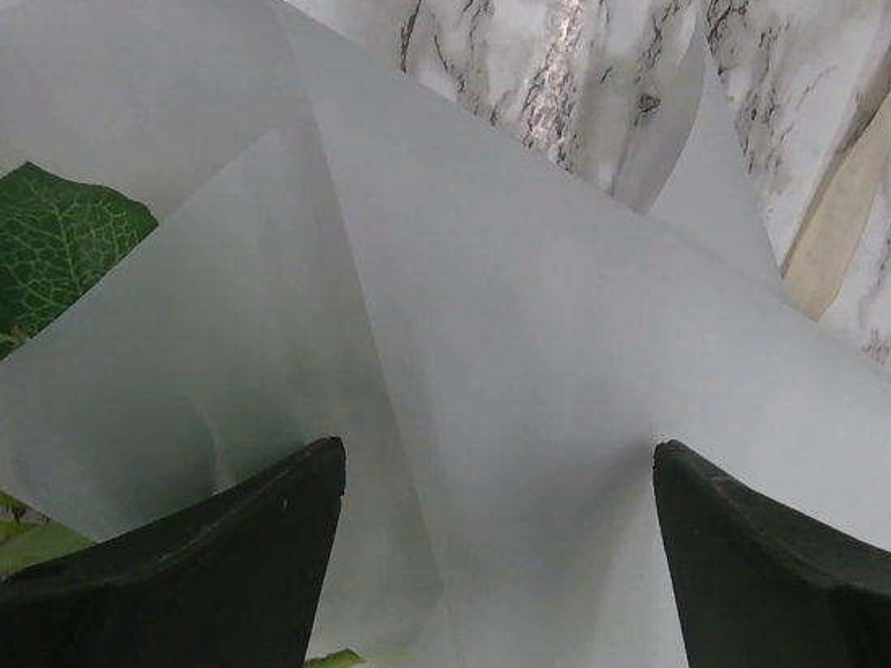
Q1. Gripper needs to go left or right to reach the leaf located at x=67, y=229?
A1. Left

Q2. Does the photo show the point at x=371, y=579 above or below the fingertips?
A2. Below

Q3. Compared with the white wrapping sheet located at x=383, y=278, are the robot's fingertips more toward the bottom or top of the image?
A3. Bottom

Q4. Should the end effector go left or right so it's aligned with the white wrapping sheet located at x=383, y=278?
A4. Left

